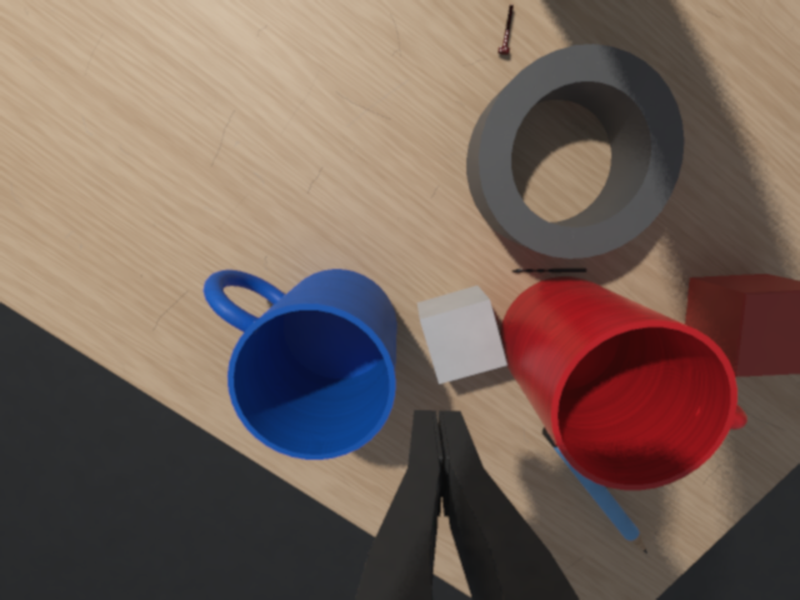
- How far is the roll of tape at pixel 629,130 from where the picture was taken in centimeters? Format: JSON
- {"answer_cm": 26.2}
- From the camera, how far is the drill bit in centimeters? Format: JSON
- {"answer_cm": 30.6}
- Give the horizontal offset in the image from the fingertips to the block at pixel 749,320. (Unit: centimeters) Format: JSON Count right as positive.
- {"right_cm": 19.1}
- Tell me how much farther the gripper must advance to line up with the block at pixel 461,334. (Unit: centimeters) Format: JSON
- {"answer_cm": 14.6}
